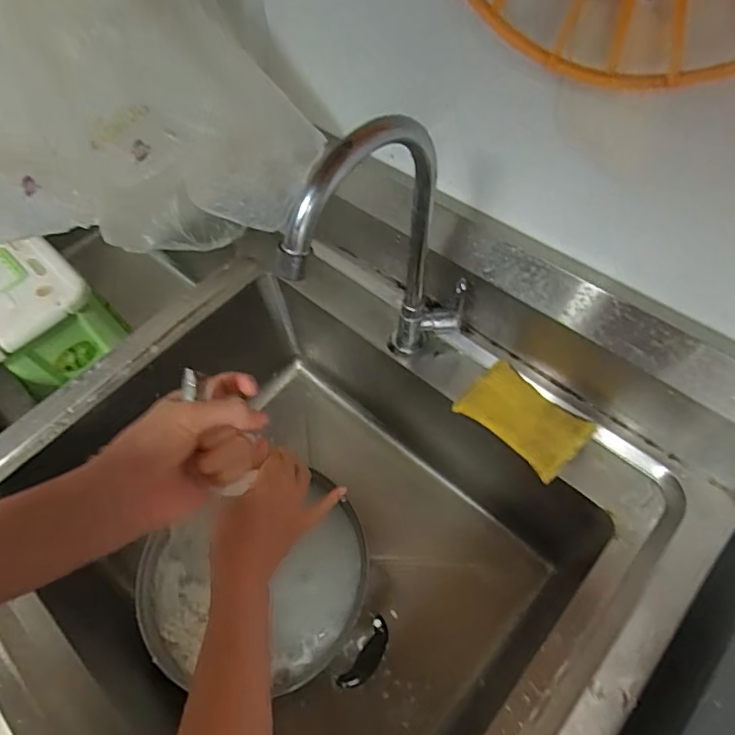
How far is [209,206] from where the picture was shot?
1.733ft

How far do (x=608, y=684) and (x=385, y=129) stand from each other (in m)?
0.44

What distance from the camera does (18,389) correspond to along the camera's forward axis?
883 mm

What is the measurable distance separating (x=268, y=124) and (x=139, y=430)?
0.32m

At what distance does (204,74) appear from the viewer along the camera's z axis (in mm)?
434

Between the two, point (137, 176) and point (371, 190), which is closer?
point (137, 176)

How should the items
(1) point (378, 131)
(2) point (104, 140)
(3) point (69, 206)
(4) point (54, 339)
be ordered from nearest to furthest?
(1) point (378, 131), (2) point (104, 140), (3) point (69, 206), (4) point (54, 339)

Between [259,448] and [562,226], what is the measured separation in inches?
13.67

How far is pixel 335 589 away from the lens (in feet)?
1.95

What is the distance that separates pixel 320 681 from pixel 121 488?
1.500ft

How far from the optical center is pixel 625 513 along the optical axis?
0.46 meters

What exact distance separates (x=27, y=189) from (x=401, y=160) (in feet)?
1.30

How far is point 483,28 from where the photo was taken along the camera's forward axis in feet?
1.03

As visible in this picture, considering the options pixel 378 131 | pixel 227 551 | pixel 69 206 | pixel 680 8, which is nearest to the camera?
pixel 680 8

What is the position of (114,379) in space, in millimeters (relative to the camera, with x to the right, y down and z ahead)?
(-284, 14, 575)

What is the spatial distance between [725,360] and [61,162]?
0.61 meters

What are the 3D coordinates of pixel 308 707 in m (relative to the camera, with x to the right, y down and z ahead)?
(-0.069, 0.400, 0.601)

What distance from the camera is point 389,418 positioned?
0.75m

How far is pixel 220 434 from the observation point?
1.042 ft

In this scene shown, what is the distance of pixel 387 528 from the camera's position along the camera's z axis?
91.0 centimetres

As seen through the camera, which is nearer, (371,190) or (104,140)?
(104,140)

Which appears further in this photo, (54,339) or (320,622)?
(54,339)

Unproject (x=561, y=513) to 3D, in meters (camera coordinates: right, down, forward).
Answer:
(0.223, 0.169, 0.589)
